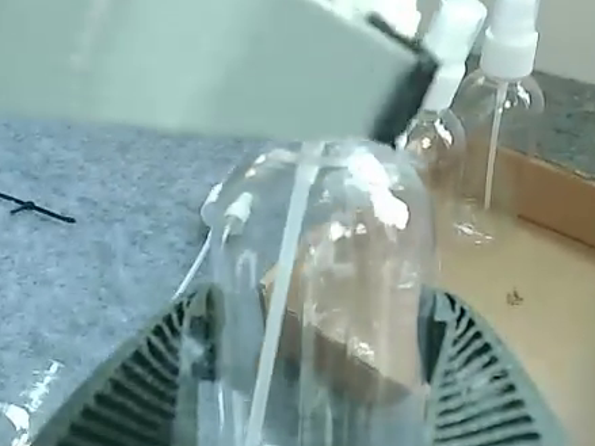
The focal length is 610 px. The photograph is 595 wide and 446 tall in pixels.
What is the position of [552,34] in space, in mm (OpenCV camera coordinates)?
(187, -138, 434)

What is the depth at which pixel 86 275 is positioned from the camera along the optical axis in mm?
320

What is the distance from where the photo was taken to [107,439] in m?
0.086

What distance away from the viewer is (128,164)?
0.385 meters

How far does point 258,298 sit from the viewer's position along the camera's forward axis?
107 mm

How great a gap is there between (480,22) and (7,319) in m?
0.251

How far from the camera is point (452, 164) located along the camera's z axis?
265mm

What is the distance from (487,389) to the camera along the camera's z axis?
0.094 metres

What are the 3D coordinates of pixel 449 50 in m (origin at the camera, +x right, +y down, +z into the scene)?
(0.056, -0.063, 0.220)

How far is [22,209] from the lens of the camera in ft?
1.172

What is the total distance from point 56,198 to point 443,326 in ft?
1.002

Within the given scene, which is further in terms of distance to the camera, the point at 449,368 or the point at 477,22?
the point at 477,22

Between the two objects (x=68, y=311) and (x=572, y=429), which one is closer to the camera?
(x=572, y=429)

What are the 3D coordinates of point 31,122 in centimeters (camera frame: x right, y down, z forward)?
(-18.0, -6.8, 42.1)

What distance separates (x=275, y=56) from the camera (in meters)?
0.111

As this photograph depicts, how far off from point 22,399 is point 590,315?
258 millimetres

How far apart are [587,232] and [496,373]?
0.250 meters

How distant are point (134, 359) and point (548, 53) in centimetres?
43.1

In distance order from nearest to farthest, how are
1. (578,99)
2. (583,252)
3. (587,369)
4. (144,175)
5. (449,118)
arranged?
(449,118)
(587,369)
(583,252)
(144,175)
(578,99)

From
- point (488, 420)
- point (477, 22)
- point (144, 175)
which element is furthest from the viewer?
point (144, 175)

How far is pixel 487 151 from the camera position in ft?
0.939

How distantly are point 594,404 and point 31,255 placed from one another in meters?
0.280
